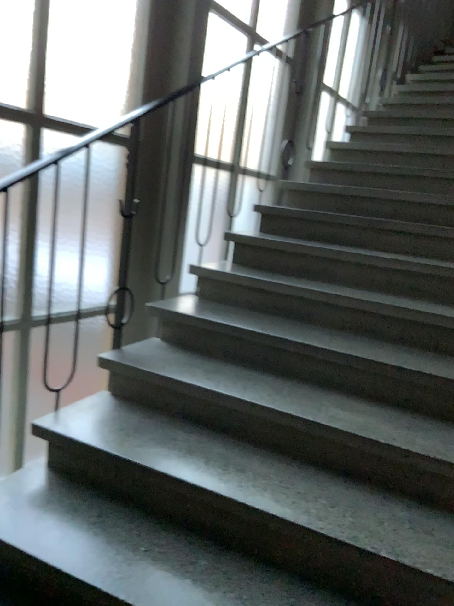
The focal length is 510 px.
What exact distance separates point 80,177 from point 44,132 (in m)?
0.23

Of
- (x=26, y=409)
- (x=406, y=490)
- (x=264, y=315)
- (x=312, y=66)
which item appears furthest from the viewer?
(x=312, y=66)

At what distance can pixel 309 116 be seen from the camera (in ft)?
12.8

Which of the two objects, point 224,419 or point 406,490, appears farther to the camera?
point 224,419

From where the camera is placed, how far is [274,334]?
197cm

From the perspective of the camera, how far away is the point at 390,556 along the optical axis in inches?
49.7

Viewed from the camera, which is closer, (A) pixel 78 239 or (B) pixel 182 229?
(A) pixel 78 239

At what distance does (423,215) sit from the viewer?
270 centimetres

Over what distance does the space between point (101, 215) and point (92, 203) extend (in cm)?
6

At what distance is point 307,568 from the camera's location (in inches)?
53.7

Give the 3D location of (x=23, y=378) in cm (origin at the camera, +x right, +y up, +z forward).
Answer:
(-65, -26, 162)

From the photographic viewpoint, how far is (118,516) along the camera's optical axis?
1.50m

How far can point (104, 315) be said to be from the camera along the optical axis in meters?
2.51

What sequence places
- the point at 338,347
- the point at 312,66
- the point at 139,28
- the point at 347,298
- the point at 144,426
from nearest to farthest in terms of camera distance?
the point at 144,426 → the point at 338,347 → the point at 347,298 → the point at 139,28 → the point at 312,66

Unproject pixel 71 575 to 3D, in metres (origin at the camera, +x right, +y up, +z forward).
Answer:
(-0.39, -0.70, 1.27)

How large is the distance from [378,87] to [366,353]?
131 inches

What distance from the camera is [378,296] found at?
221cm

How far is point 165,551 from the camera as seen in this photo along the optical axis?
1.38m

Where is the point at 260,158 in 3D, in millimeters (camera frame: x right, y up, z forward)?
(250, 1013, 3744)

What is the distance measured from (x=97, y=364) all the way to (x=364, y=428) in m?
1.10

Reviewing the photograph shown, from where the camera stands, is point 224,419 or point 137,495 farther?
point 224,419

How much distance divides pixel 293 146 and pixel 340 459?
2.49 metres

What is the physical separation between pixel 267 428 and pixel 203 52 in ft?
6.31
